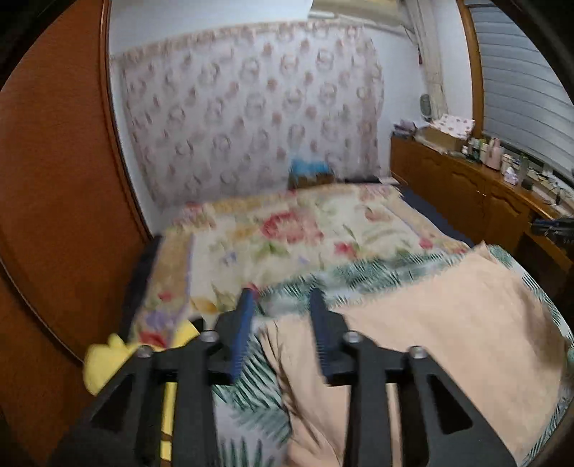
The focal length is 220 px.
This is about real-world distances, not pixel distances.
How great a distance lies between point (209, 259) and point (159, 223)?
4.489 ft

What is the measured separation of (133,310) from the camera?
21.38 inches

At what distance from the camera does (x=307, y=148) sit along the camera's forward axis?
5.702 feet

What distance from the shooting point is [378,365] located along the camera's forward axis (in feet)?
0.20

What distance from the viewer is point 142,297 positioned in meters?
0.59

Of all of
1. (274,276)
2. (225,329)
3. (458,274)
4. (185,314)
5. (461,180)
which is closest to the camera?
(225,329)

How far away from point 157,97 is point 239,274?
61.62 inches

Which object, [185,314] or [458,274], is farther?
[185,314]

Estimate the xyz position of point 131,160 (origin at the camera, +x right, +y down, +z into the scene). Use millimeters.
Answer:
(-1233, -685, 1443)

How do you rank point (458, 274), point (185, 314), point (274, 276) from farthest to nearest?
1. point (274, 276)
2. point (185, 314)
3. point (458, 274)

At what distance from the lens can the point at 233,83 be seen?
134.6 centimetres

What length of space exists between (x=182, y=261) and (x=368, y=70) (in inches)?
79.10

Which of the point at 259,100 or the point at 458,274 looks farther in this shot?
the point at 259,100

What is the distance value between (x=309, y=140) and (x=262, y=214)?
99.9cm

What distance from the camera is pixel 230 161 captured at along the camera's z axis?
168.4cm

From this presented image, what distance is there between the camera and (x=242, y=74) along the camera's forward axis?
1314 mm

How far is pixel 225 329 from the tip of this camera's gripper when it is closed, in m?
0.05

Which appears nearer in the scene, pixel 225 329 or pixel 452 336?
pixel 225 329

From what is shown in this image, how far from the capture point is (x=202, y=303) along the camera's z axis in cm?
60.5

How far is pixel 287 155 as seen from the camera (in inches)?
68.68

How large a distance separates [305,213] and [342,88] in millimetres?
1275

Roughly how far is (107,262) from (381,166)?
2221 mm

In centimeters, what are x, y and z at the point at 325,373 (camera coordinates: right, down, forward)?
(1.5, 4.4, 6.5)

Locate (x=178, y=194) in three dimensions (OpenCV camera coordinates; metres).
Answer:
(-0.879, -0.419, 1.741)

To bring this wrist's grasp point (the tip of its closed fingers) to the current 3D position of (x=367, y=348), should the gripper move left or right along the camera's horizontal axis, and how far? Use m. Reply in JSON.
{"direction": "right", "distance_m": 0.032}

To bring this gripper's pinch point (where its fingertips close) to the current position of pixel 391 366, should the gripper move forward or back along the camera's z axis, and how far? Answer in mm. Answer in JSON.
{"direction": "back", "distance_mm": 69}

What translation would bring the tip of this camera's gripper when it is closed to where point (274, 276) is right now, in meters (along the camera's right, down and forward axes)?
(-0.020, 0.075, 0.601)
